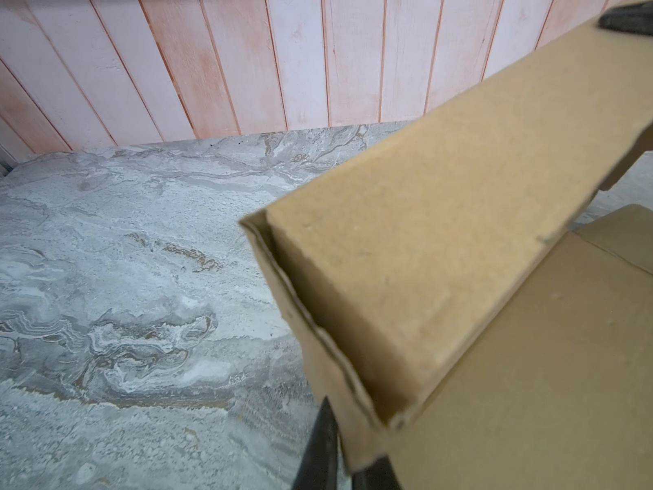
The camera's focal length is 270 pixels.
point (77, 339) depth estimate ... 23.5cm
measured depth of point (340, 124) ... 42.6cm
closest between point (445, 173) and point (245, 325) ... point (445, 173)
